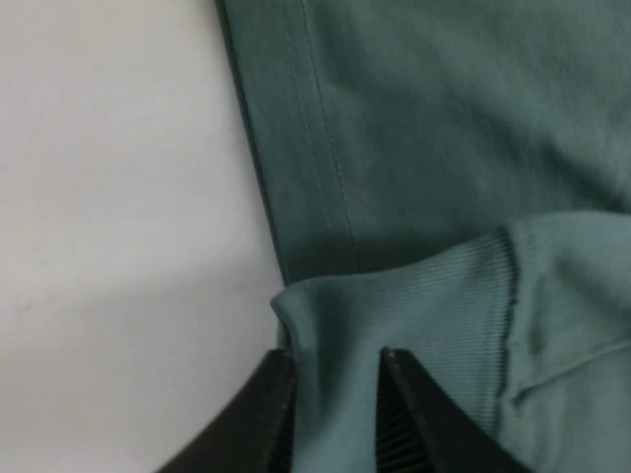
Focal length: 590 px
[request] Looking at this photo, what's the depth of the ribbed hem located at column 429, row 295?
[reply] 0.174 m.
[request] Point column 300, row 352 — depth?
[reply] 0.173 m.
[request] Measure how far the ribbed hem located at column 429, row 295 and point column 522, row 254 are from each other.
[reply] 0.031 m.
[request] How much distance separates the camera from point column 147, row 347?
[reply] 0.183 m.
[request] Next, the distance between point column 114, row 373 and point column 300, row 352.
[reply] 0.059 m.
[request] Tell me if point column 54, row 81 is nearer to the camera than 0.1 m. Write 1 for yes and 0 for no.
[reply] 0
